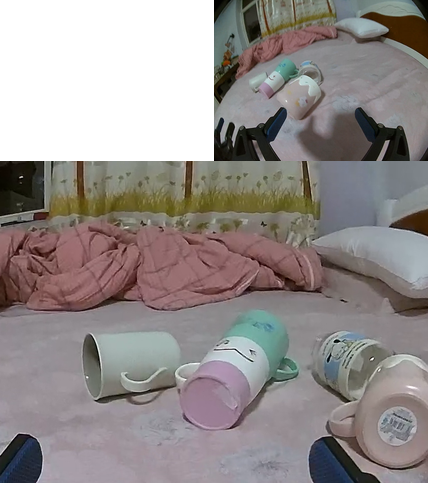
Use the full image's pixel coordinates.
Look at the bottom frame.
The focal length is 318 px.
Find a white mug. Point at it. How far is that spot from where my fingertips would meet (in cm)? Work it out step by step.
Where the fingertips would meet: at (171, 427), depth ≈ 13.1 cm
White mug: at (131, 365), depth ≈ 36.8 cm
Ahead = object depth − fingertip depth = 36.8 − 13.1 = 23.7 cm
Right of the fingertips ≈ -4.8 cm
Down from the fingertips ≈ -1.1 cm
Distance = √(ahead² + right² + down²) = √(23.7² + (-4.8)² + (-1.1)²) = 24.2 cm
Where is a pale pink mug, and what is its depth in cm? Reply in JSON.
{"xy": [399, 411], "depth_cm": 20.1}
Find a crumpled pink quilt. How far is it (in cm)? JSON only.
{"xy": [113, 269], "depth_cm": 101.0}
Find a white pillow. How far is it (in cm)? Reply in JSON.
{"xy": [399, 261], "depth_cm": 74.2}
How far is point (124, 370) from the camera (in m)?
0.36
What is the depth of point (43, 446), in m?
0.27
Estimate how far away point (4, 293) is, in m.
1.03
